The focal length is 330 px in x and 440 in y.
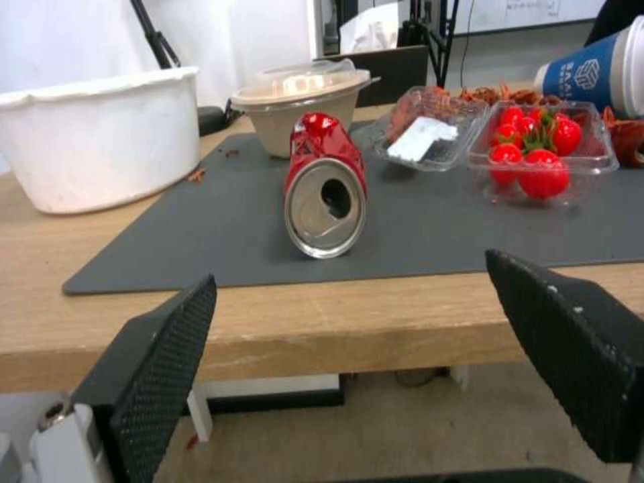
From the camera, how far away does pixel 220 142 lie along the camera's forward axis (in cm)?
54.8

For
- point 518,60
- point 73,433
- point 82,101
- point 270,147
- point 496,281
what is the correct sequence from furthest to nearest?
point 518,60 > point 270,147 > point 82,101 > point 496,281 > point 73,433

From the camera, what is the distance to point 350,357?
17.6 cm

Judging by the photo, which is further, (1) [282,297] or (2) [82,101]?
(2) [82,101]

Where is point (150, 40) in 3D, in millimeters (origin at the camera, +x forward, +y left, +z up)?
(619, 324, 289)

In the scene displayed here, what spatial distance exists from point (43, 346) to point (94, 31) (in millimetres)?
750

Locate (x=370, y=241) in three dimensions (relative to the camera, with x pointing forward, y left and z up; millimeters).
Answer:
(240, -36, 1)

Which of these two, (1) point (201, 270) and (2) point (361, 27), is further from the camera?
(2) point (361, 27)

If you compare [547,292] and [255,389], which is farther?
[255,389]

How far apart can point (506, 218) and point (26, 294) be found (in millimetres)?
353

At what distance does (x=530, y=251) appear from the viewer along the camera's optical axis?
20.9 cm

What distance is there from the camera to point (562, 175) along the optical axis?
0.778 ft

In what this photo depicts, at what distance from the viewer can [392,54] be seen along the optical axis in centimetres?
64.2

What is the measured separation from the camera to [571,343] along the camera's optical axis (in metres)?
0.077

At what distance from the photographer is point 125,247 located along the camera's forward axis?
0.273m

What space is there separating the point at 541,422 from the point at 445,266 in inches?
41.15

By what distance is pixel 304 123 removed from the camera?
0.304 metres

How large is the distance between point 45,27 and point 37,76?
0.089 metres

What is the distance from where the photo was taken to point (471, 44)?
97.97 inches

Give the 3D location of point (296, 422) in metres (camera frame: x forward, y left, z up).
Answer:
(1.067, 0.080, -0.438)

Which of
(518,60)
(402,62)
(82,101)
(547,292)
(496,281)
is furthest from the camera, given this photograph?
(518,60)

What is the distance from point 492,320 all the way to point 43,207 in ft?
1.402

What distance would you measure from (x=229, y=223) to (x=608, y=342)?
26.3cm
